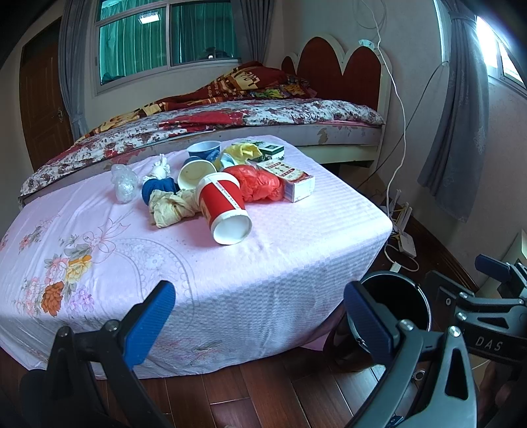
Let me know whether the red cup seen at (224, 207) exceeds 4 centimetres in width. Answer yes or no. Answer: yes
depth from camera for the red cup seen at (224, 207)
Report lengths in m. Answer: Roughly 0.23 metres.
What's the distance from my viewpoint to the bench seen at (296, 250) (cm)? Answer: Maybe 25 centimetres.
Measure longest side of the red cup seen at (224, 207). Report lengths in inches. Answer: Around 4 inches, longest side.
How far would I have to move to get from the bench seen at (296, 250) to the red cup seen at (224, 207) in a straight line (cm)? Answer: Just about 10 centimetres.
